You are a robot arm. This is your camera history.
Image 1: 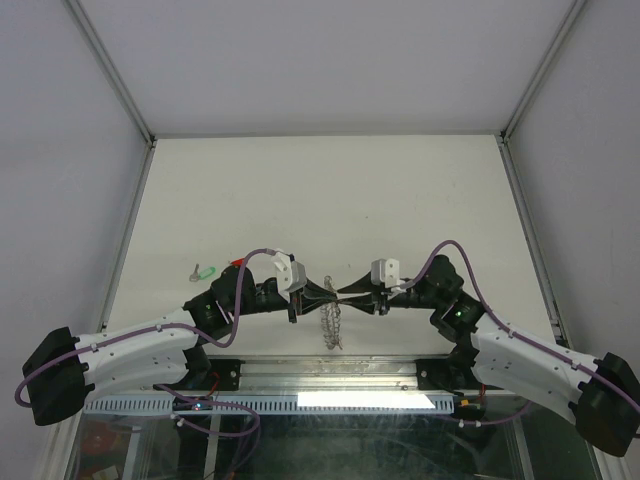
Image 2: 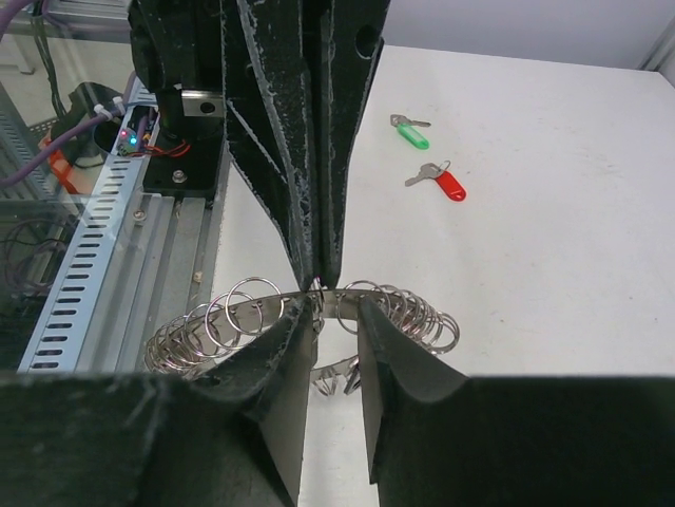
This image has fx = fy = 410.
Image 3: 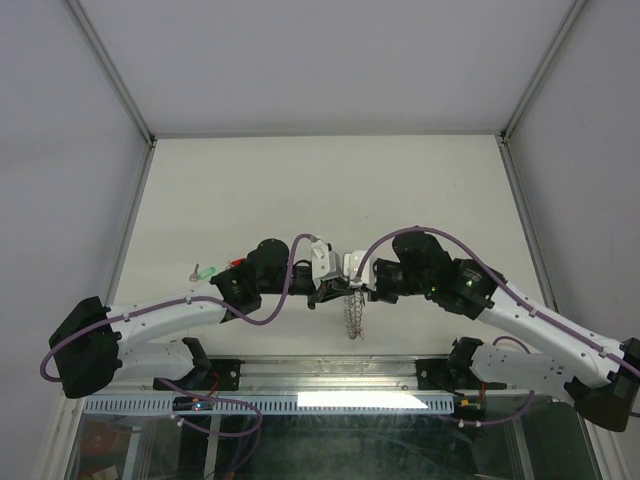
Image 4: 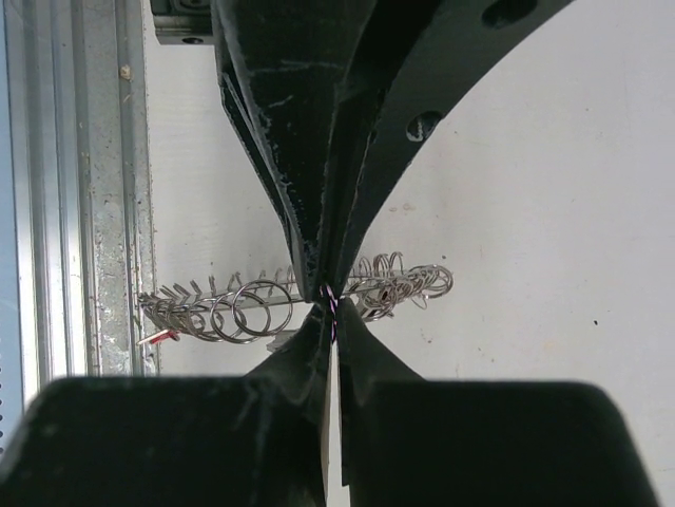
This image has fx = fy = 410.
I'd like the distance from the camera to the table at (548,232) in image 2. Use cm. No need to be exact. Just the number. 43
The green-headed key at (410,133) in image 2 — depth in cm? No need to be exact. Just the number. 50
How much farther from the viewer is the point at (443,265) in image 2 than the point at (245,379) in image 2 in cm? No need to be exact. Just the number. 32
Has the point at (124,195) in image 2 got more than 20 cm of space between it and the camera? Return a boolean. True
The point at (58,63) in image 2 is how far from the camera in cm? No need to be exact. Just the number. 63
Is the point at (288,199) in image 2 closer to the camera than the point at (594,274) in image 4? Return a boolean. True
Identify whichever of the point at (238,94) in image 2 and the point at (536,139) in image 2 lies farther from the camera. point at (536,139) in image 2
